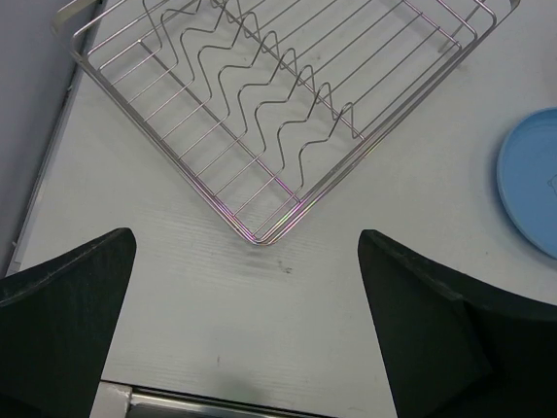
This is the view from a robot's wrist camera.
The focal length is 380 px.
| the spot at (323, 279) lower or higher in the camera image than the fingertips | lower |
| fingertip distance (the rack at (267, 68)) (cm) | 36.7 |
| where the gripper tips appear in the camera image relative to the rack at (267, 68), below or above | below |
